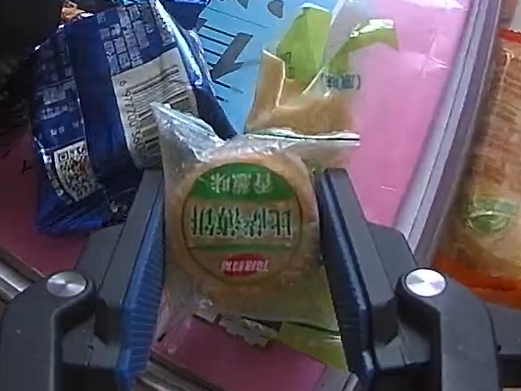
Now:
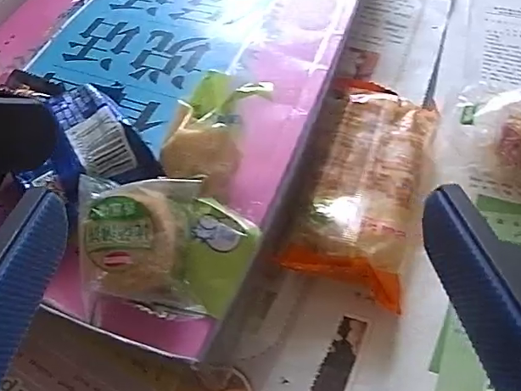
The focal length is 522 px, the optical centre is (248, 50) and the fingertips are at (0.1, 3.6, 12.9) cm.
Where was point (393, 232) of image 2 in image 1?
out of view
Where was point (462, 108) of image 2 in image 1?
out of view
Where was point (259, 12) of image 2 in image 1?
out of view
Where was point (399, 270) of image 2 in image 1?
out of view
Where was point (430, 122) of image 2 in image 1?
out of view
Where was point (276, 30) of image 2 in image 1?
out of view
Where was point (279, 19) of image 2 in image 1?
out of view
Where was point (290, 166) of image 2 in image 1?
[435, 139]
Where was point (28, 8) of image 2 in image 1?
out of view
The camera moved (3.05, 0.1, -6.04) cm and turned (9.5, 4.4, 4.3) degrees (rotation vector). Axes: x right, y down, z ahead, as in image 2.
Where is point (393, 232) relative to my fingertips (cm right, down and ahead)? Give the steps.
In image 1: out of view, so can't triangulate
Depth by eye ≈ 17.0 cm
Right of the camera ≈ 5.1 cm
Down from the camera ≈ 6.4 cm
Offset = (right, down, depth) - fingertips = (5.1, 6.4, 17.0) - (0.1, 3.6, 12.9) = (5.0, 2.8, 4.1) cm
Between the fingers? no
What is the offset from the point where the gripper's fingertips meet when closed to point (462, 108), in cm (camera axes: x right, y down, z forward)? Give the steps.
In image 1: out of view, so can't triangulate
Depth by eye ≈ 21.7 cm
Right of the camera ≈ 9.5 cm
Down from the camera ≈ 2.6 cm
Offset = (right, down, depth) - fingertips = (9.5, 2.6, 21.7) - (0.1, 3.6, 12.9) = (9.4, -1.0, 8.8) cm
Between the fingers? no
